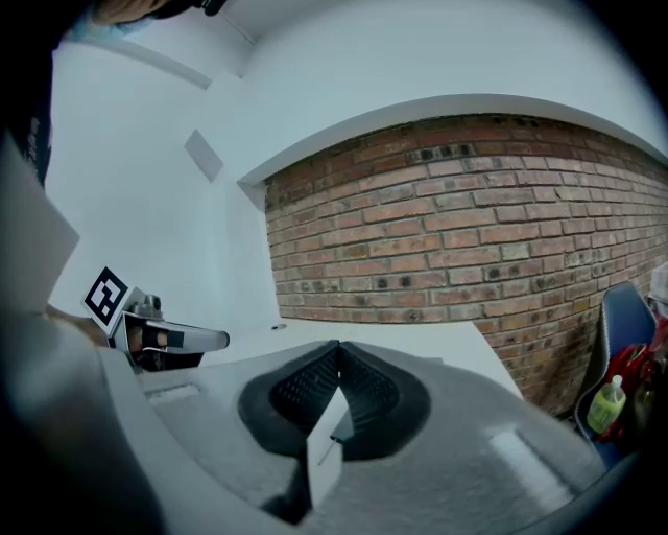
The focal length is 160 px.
Operator: I want to know how far the spot at (x=445, y=329) is from the camera. Use m. Round it.
Robot: 0.41 metres
Operator: Which lies at a shorter distance from the camera: the spot at (x=406, y=202) or the spot at (x=286, y=190)?
Robot: the spot at (x=406, y=202)
Operator: In the actual world, the spot at (x=445, y=329) is how far from the spot at (x=207, y=222)? Use m. Round it.
Robot: 1.04 metres
Operator: Looking at this photo, what's the depth of the spot at (x=409, y=319)? Use m. Round it.
Robot: 0.50 metres
Operator: What's farther from the viewpoint: the spot at (x=207, y=222) or the spot at (x=437, y=355)?
Robot: the spot at (x=207, y=222)
